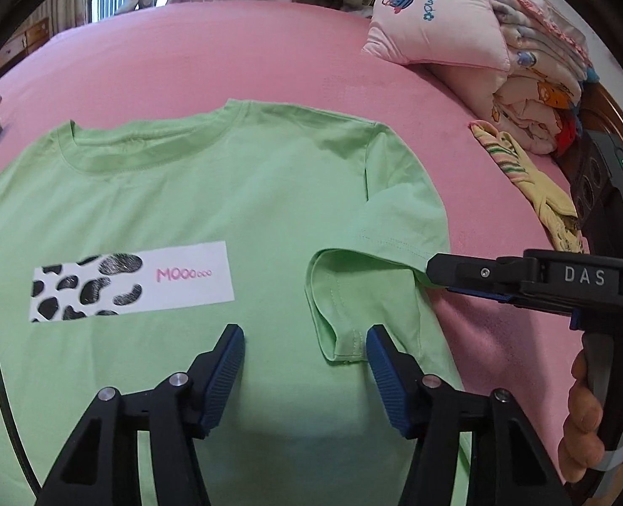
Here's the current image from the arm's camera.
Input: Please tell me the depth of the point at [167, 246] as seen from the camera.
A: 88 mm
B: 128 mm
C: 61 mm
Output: B
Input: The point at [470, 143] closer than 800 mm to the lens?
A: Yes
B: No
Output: A
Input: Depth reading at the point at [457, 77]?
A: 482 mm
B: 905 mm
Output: A
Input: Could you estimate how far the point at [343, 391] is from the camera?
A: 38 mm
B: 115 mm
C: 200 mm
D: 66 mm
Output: B
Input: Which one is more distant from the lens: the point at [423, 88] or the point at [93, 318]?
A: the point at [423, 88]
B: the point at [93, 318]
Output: A
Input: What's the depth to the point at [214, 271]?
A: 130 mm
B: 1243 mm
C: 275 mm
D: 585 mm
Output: A
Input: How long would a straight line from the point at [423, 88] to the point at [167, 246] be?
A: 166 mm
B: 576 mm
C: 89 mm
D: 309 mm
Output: B
